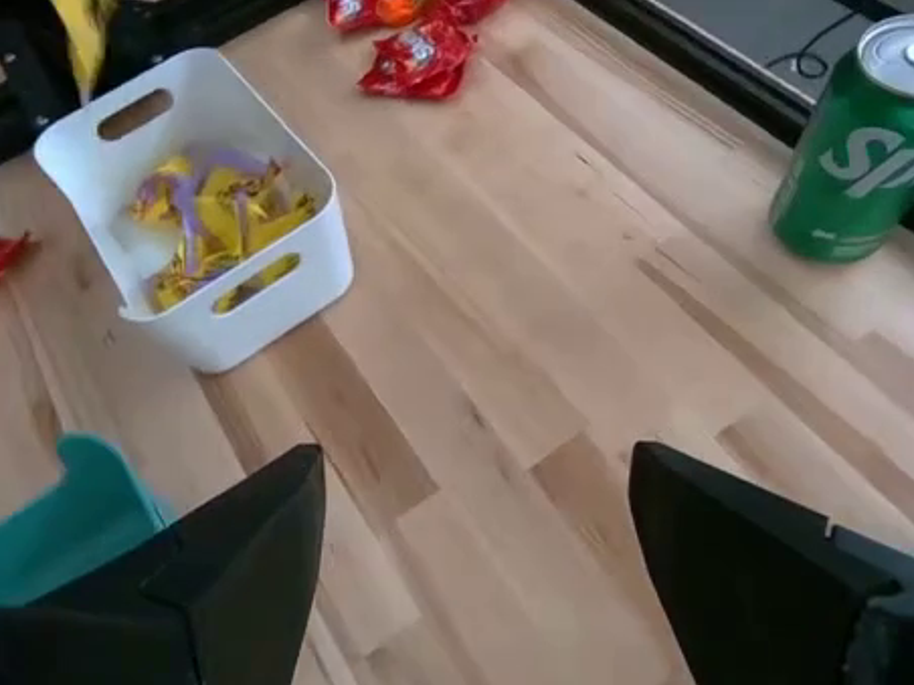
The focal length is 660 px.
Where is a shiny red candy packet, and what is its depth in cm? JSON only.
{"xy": [419, 65], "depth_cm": 49.6}
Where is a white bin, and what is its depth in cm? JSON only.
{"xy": [221, 116], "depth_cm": 46.5}
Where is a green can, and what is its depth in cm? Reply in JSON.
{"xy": [904, 98], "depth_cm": 28.6}
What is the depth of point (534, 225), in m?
0.435
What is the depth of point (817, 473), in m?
0.333
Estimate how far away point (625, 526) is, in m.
0.336
